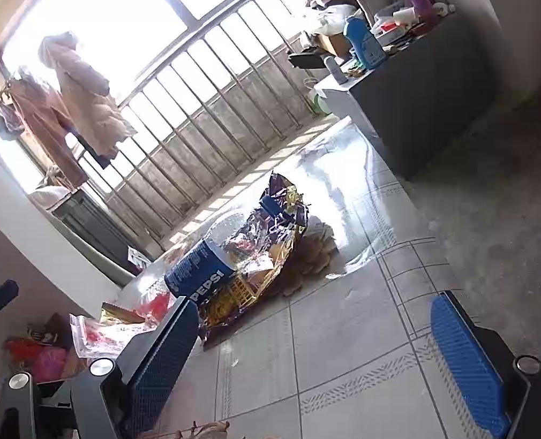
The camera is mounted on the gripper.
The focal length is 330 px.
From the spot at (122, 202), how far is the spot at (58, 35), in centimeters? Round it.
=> About 153 cm, straight-line.
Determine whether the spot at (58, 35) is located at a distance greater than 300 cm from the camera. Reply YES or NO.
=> NO
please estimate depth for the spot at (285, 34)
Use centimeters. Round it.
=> The spot at (285, 34) sits about 212 cm away.
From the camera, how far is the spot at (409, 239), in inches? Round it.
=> Close to 11 in.
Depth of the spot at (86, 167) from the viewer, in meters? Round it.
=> 2.50 m.
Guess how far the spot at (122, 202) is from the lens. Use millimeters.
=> 2682 mm.
